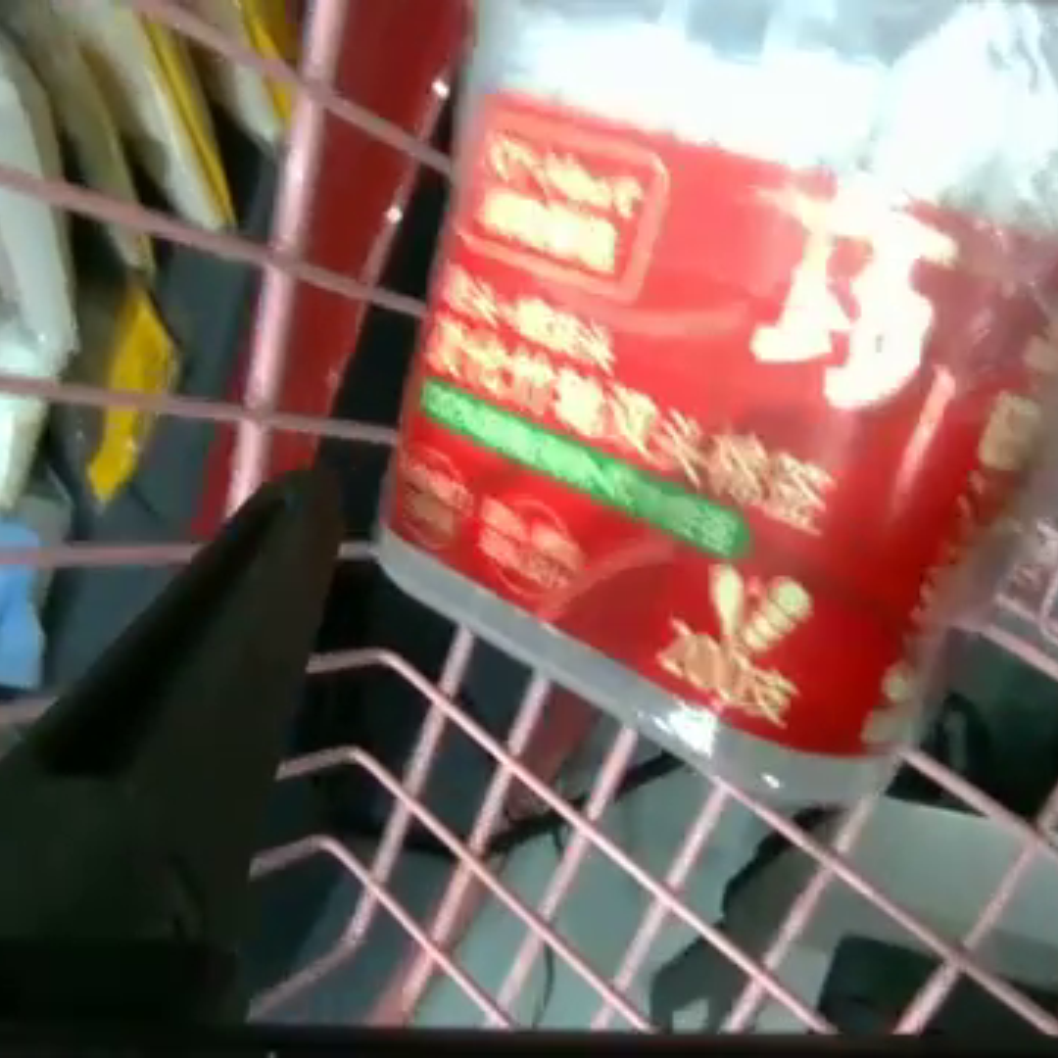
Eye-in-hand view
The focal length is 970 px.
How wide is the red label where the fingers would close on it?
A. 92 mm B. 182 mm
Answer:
A.
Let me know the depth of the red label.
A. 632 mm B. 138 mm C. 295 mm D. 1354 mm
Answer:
B.
